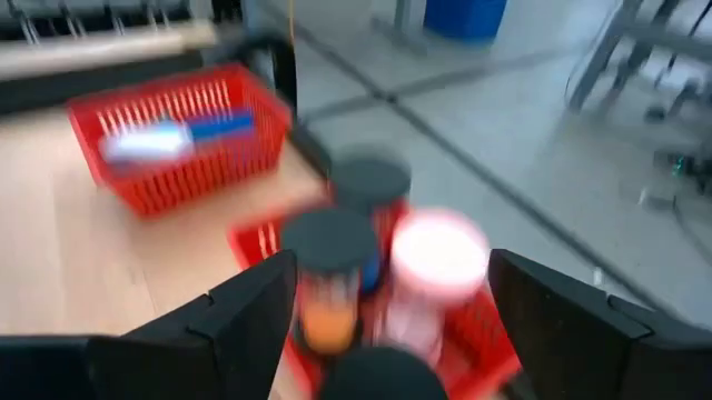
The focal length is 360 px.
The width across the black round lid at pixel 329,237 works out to 0.041m.
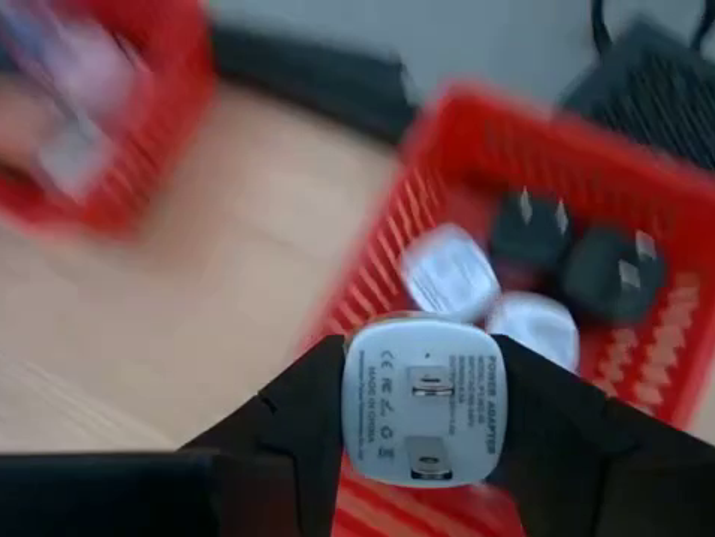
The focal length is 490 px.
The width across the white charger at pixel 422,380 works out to 0.028m.
